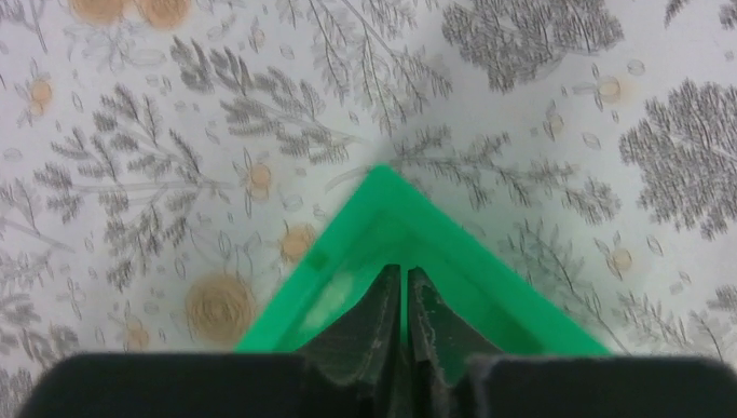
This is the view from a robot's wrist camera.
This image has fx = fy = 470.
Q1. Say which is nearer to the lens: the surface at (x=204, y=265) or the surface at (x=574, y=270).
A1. the surface at (x=574, y=270)

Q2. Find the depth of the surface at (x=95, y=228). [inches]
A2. 10.2 inches

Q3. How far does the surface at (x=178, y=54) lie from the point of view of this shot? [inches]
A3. 9.7 inches

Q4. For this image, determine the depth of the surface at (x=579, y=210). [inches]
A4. 7.6 inches

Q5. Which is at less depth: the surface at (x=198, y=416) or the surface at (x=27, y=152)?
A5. the surface at (x=198, y=416)

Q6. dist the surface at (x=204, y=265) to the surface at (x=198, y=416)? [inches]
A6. 8.8 inches

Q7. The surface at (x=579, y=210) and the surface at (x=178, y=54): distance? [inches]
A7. 8.2 inches

